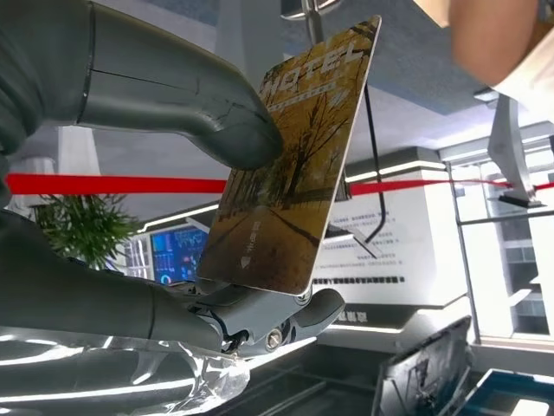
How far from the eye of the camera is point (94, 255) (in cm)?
272.2

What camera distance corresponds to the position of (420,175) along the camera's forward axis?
5.005 m

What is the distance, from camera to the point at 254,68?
1.239m

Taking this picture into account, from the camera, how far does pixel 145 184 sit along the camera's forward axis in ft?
3.118

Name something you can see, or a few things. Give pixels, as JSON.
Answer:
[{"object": "card", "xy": [295, 165]}]

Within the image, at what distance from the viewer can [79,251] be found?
2630 millimetres
